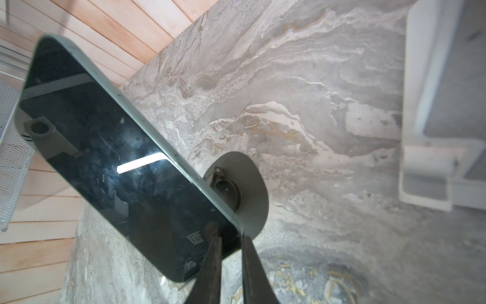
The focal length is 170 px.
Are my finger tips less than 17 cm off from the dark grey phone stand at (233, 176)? yes
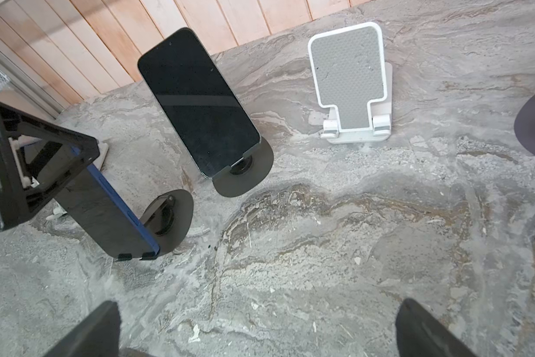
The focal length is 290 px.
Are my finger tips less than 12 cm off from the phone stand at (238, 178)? no
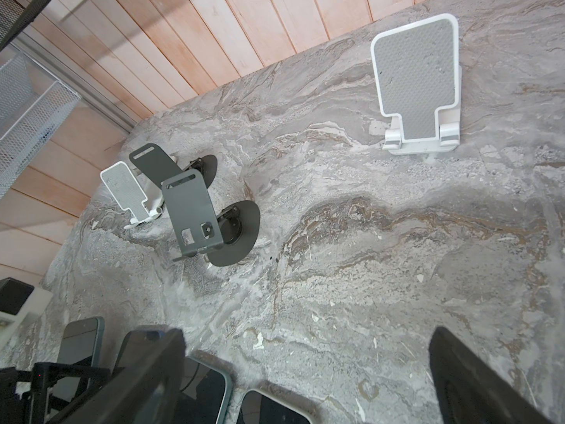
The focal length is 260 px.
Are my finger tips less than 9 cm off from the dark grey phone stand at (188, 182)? no
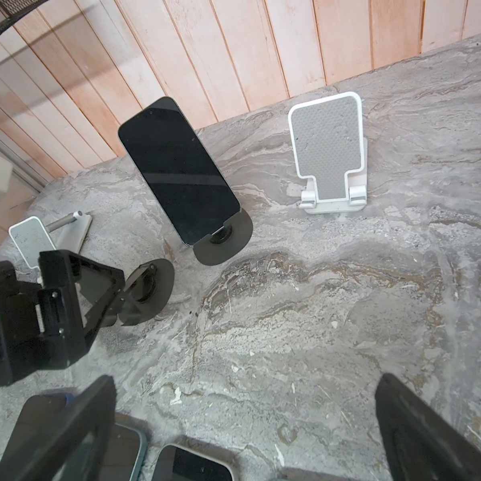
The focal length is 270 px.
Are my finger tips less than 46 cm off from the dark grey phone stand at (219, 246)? yes
